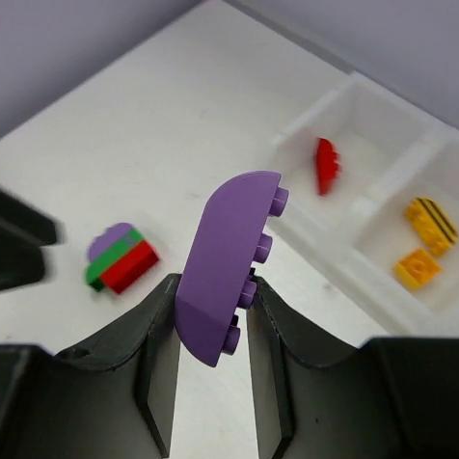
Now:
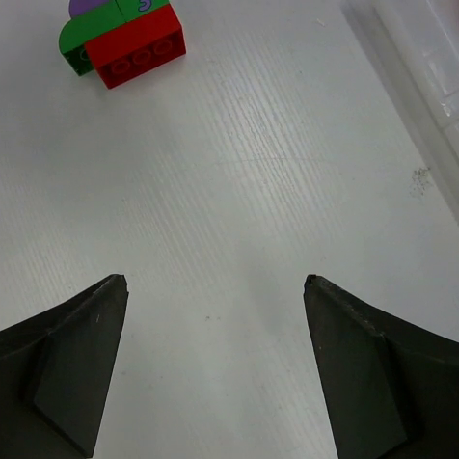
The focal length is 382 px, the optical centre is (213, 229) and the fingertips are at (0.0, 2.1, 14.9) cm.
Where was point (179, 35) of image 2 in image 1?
[153, 253]
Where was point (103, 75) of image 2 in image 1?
[114, 288]
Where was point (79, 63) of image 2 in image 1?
[98, 286]
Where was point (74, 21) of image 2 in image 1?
[92, 264]
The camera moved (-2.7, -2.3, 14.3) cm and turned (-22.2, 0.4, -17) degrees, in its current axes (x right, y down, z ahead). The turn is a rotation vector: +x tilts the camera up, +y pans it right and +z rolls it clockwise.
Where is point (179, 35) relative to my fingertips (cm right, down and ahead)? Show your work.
In image 1: (153, 253)
Lens distortion: small
Corrected for the turn = (153, 253) rotated by (22.2, -0.4, 17) degrees = (165, 82)
Shift in y = 82 - 35 = 47 px
Pixels from centre = 82 - 229 = -147 px
Depth = (focal length * move down - pixels from centre * move ahead) / shift = (382 * (-2.3) - (-147) * 14.3) / 47 = (-878.6 - (-2102.1)) / 47 = 1223.5 / 47 = 26.0 cm
Right of the camera: about -2.3 cm
Down from the camera: about -13.4 cm
Offset = (right, down, depth) - fingertips = (-2.3, -13.4, 26.0) - (0.0, 2.1, 14.9) = (-2.3, -15.5, 11.1) cm
If I closed now, would that point be between the fingertips? no
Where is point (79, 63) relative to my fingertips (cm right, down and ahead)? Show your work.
In image 1: (98, 286)
Lens distortion: small
Corrected for the turn = (98, 286) rotated by (22.2, -0.4, 17) degrees = (101, 99)
Shift in y = 99 - 63 = 36 px
Pixels from centre = 99 - 229 = -130 px
Depth = (focal length * move down - pixels from centre * move ahead) / shift = (382 * (-2.3) - (-130) * 14.3) / 36 = (-878.6 - (-1859)) / 36 = 980.4 / 36 = 27.2 cm
Right of the camera: about -9.7 cm
Down from the camera: about -12.0 cm
Offset = (right, down, depth) - fingertips = (-9.7, -12.0, 27.2) - (0.0, 2.1, 14.9) = (-9.7, -14.1, 12.3) cm
If I closed now, would that point be between the fingertips? no
